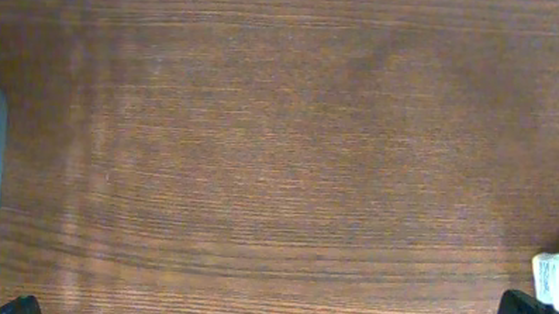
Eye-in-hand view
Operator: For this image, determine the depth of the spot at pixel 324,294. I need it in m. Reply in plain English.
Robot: Seen from the camera, the spot at pixel 324,294 lies at a depth of 0.272 m.
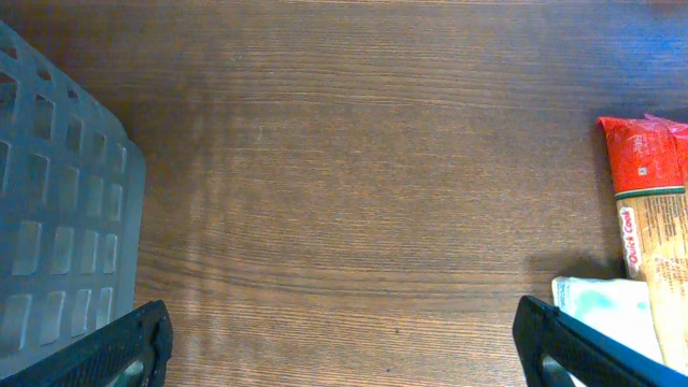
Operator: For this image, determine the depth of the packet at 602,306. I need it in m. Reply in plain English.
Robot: Seen from the camera, the packet at 602,306 lies at a depth of 0.237 m.
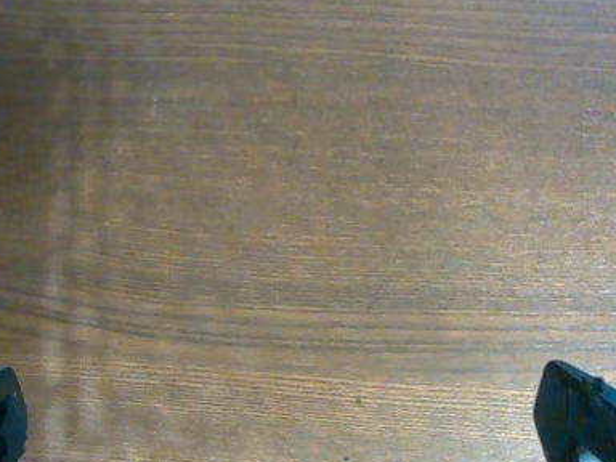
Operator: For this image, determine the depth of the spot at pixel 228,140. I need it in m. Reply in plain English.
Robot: Seen from the camera, the spot at pixel 228,140 lies at a depth of 0.299 m.
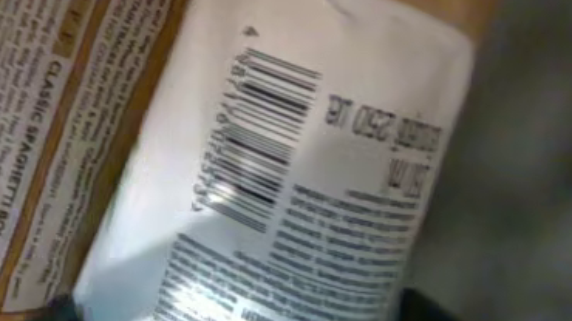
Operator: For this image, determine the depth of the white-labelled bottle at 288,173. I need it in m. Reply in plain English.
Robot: Seen from the camera, the white-labelled bottle at 288,173 lies at a depth of 0.073 m.
